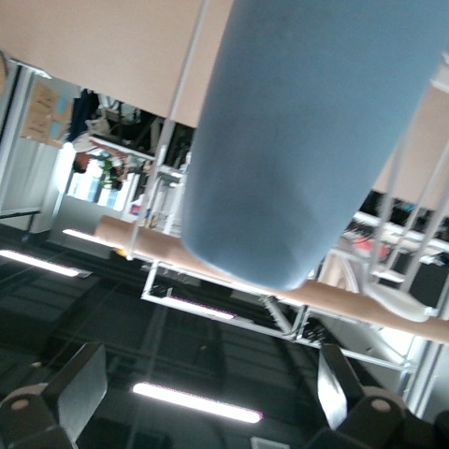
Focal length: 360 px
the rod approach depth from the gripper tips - 0.03 m
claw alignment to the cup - Right by 0.04 m, up by 0.10 m
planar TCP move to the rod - Right by 0.07 m, up by 0.02 m
